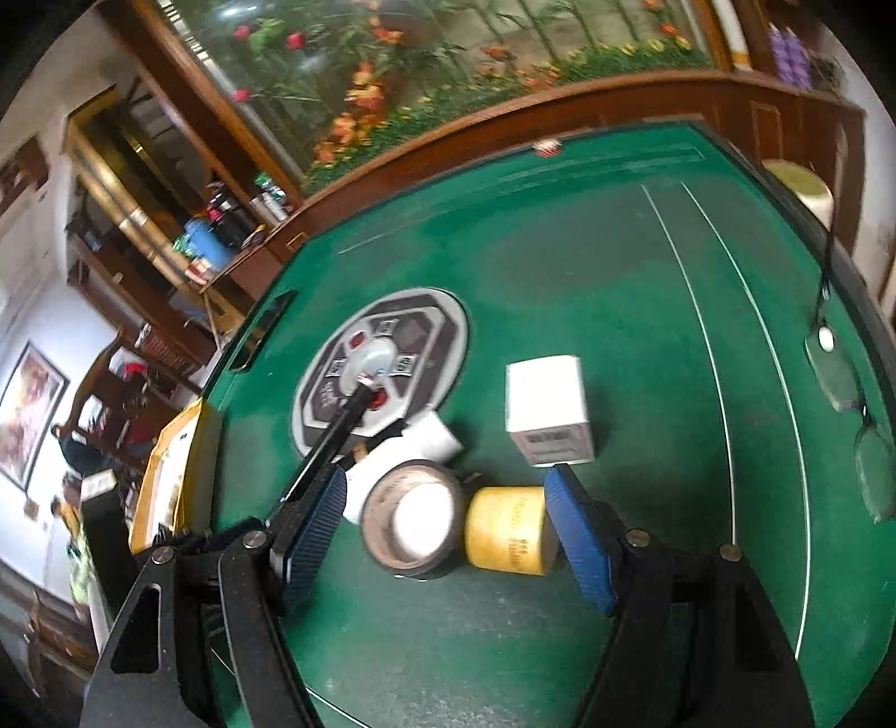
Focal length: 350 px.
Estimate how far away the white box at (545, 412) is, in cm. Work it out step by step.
Physical size: about 3.6 cm
Edges: (505, 419), (587, 406)
Size in the image = sqrt((587 - 505)^2 + (419 - 406)^2) = 83 px
Distance from the camera = focal length * physical size / size in the image = 350 * 3.6 / 83 = 15.2 cm
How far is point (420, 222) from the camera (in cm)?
43.9
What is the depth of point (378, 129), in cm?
103.2
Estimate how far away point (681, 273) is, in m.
0.195
